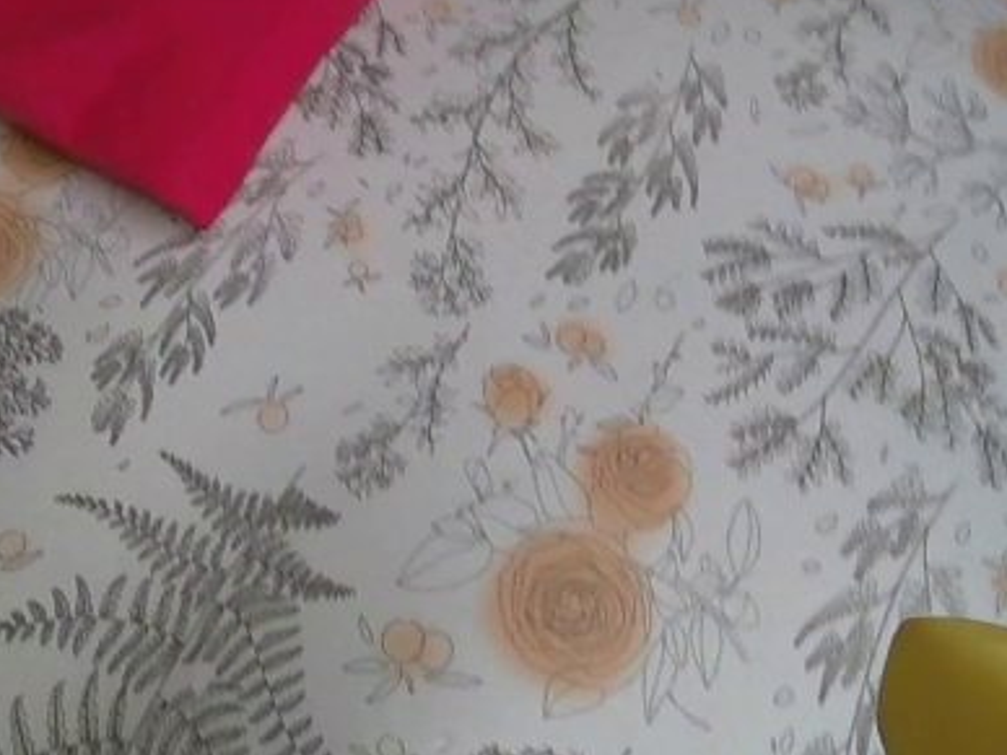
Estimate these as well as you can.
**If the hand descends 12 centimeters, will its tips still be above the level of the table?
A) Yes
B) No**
A

